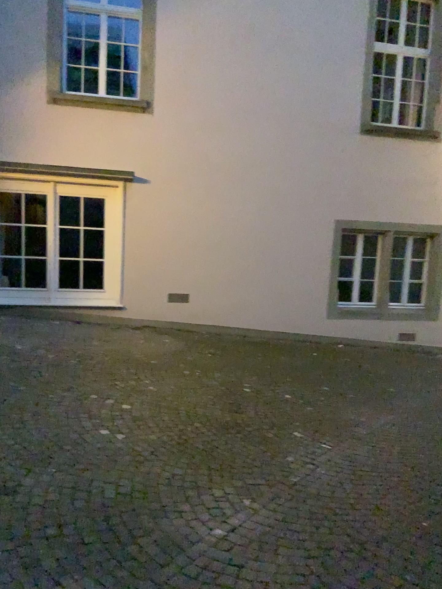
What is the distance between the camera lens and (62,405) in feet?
12.8

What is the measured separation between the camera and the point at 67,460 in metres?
3.07

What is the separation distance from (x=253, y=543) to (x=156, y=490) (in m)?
0.68

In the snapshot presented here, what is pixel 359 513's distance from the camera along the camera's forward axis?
2824 mm

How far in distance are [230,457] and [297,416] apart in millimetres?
1193

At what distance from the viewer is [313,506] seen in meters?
2.89

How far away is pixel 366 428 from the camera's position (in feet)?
14.2

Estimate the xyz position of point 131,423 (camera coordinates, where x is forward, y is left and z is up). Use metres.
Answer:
(3.75, 0.68, -1.04)

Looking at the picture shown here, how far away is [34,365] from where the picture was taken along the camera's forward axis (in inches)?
184

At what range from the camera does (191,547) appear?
241cm

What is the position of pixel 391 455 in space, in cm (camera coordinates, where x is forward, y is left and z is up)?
(372, -130, -127)

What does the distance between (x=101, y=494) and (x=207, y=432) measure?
1213 mm

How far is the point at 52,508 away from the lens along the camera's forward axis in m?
2.57

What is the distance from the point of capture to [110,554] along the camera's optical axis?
2.29 meters

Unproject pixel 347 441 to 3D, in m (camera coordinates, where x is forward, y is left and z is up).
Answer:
(3.97, -1.03, -1.25)
